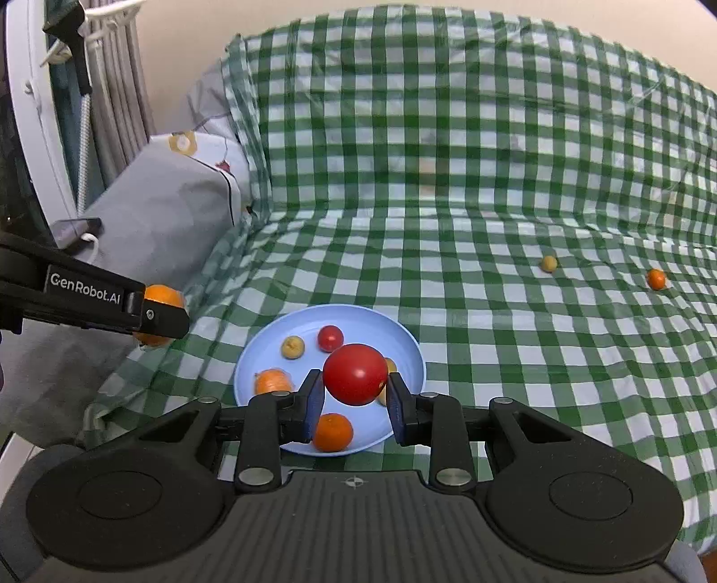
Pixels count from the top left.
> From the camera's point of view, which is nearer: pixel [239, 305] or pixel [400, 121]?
pixel [239, 305]
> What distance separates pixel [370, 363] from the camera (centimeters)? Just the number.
14.0
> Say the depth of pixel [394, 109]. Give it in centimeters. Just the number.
55.8
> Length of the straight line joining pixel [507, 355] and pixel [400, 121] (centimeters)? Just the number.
46.3
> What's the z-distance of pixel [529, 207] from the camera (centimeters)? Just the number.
60.3
